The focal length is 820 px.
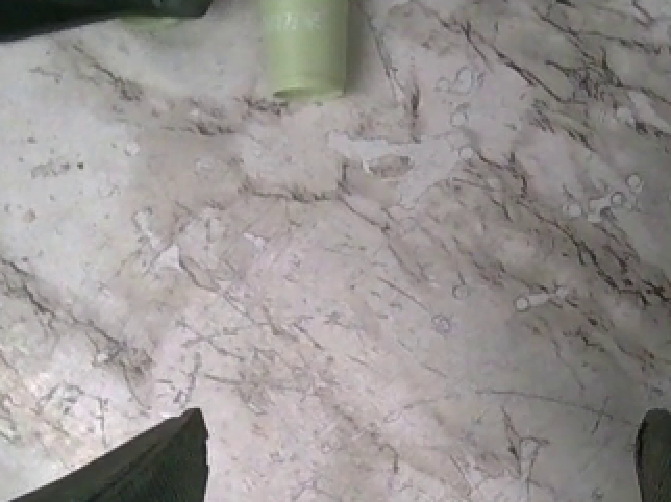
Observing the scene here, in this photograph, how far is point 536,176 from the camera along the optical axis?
272 mm

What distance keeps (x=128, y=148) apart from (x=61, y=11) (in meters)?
0.053

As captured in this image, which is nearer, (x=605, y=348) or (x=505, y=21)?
(x=605, y=348)

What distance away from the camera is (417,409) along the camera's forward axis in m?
0.265

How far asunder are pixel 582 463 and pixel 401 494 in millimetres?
60

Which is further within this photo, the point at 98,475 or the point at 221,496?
the point at 221,496

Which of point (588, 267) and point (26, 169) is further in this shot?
point (26, 169)

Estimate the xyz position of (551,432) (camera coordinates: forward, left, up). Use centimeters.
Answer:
(25.6, -7.0, -5.9)

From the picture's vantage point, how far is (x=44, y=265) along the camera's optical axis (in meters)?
0.295

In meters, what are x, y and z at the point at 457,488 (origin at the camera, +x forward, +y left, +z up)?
(0.258, -0.040, -0.077)

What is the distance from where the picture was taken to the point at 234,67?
29.6 centimetres

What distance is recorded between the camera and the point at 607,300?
0.261 m

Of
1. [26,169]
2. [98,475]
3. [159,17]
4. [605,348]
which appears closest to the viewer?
[98,475]

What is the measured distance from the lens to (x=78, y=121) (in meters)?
0.303

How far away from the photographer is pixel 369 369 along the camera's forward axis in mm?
270

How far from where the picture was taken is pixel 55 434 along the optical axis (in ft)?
0.935

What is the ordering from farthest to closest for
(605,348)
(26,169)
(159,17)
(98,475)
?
(26,169), (159,17), (605,348), (98,475)

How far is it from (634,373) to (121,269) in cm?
17.6

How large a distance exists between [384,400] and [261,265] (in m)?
0.062

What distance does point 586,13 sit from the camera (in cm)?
27.9

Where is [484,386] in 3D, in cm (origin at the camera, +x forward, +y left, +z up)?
(26.3, -4.9, -4.4)

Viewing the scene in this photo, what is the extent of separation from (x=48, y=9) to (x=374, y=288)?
127 millimetres

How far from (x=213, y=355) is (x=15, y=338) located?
7.0cm
